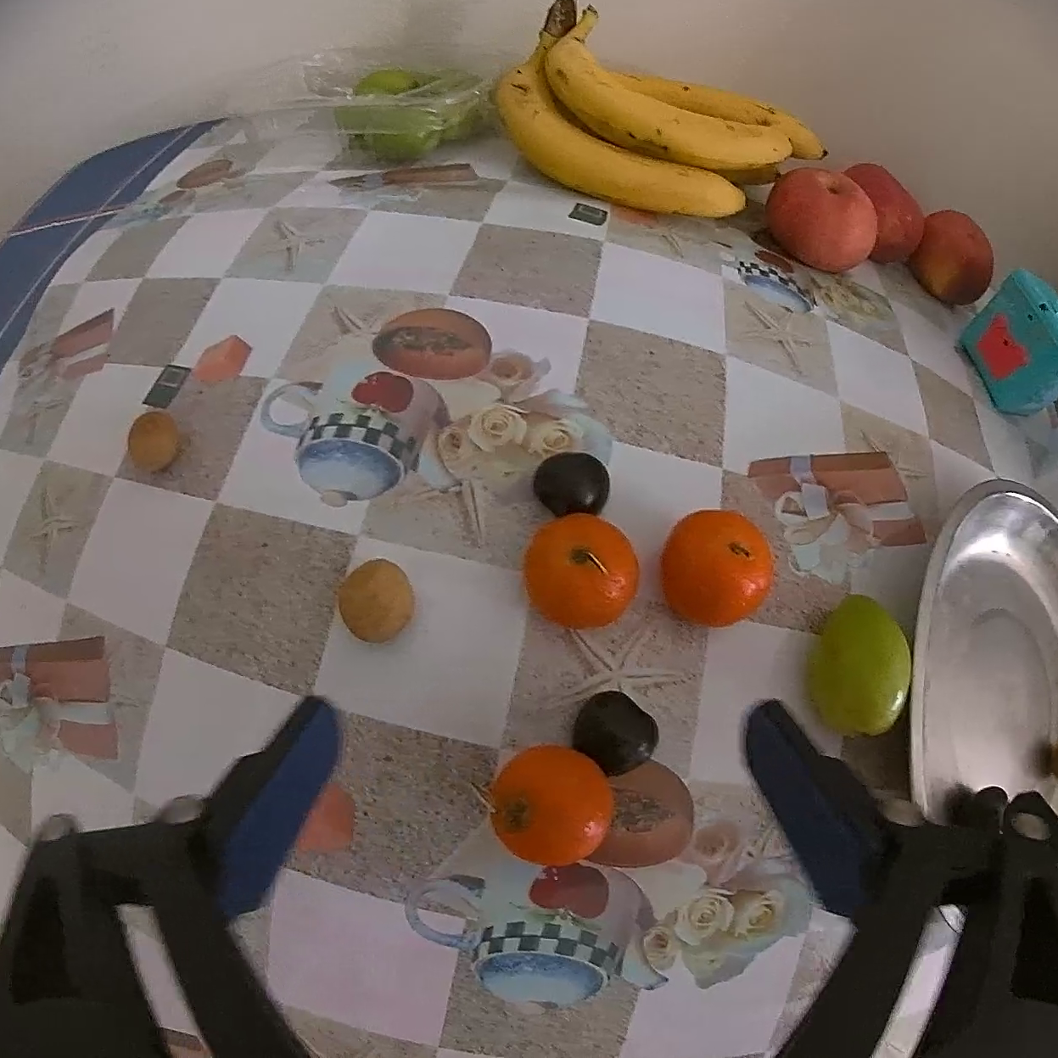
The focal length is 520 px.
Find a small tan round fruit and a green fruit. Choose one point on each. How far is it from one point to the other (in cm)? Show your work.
Small tan round fruit: at (374, 596), depth ≈ 15.8 cm
Green fruit: at (859, 657), depth ≈ 15.3 cm
Difference across the image ≈ 16.4 cm
Depth difference = 15.8 - 15.3 = 0.5 cm
Total distance = sqrt(difference across the image^2 + depth difference^2) = sqrt(16.4^2 + 0.5^2) = 16.4 cm
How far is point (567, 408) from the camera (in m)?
0.209
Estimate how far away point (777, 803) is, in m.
0.080
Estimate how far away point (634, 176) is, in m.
0.240
